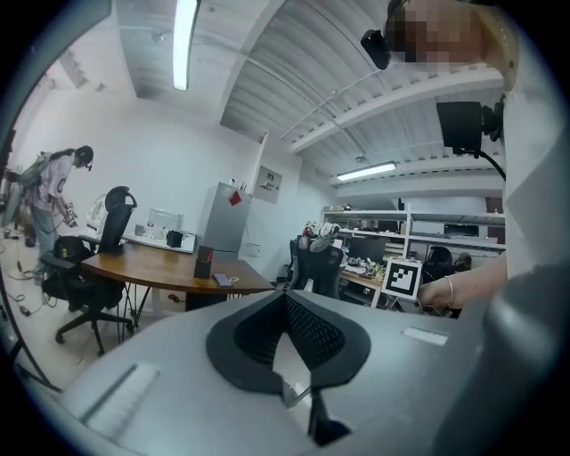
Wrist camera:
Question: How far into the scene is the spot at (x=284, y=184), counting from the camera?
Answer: 263.2 centimeters

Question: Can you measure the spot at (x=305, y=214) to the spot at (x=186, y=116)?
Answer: 317.0 centimeters

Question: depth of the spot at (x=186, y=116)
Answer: 160.3 centimeters

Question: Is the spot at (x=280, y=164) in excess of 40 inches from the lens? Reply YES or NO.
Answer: YES

